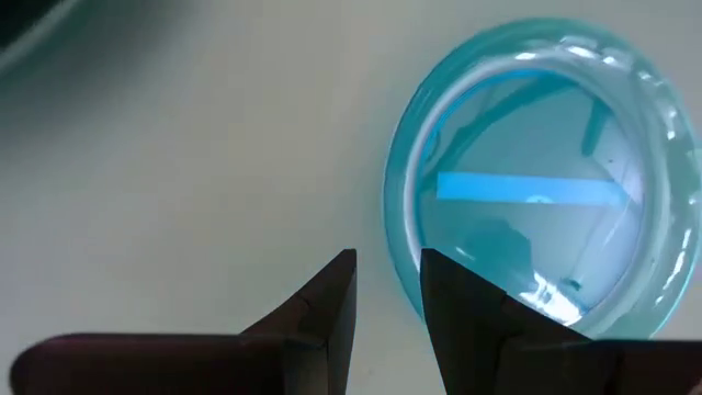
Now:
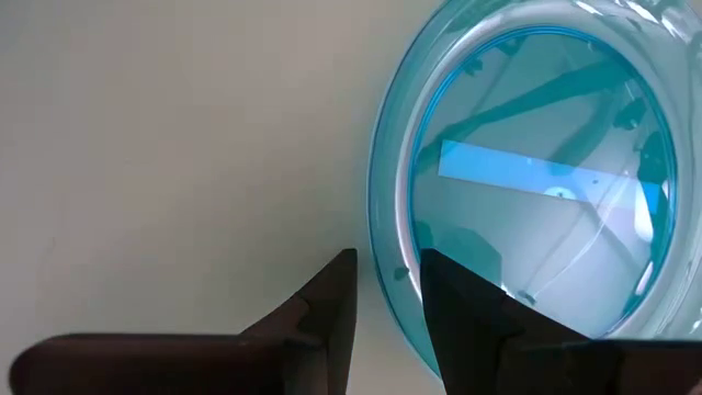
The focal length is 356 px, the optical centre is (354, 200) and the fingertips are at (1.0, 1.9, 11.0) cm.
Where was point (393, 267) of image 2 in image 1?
[406, 264]
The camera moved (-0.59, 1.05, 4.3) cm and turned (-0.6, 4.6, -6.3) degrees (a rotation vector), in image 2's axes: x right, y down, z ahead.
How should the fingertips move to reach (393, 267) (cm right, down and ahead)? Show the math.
Match in image 1: (406, 264)
Lens distortion: small
Without the rotation = (406, 264) rotated by (0.6, -4.6, 6.3) degrees = (370, 263)
Parallax in x = 370 - 393 = -23 px
Pixels from centre = 370 - 354 = 16 px
Depth = (focal length * move right - pixels from centre * move ahead) / parallax = (356 * (-0.59) - 16 * 4.3) / (-23) = (-210.04 - 68.8) / (-23) = -278.84 / (-23) = 12.1 cm
Right of the camera = (x - centre x) * depth / focal length = (393 - 354) * 12.1 / 356 = 1.3 cm
Down from the camera = (y - centre y) * depth / focal length = (267 - 200) * 12.1 / 356 = 2.3 cm
From the fingertips = (right, down, depth) - fingertips = (1.3, 2.3, 12.1) - (1.0, 1.9, 11.0) = (0.3, 0.4, 1.1) cm
Would closing now pinch that exact spot? maybe
